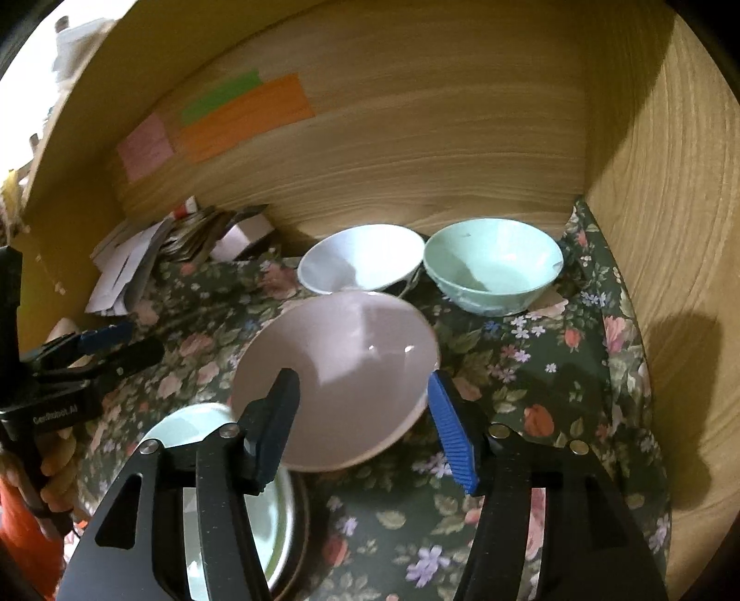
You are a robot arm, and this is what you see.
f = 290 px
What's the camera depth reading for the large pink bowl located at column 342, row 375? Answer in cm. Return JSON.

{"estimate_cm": 24.7}

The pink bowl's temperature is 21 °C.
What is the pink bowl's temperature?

21 °C

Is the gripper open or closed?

The gripper is open, with a wide gap between its fingers.

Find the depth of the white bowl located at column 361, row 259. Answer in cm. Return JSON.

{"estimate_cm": 37.1}

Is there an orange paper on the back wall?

Yes, an orange piece of paper is stuck to the wooden wall.

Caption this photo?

A black gripper reaches toward several bowls on a dark floral cloth.

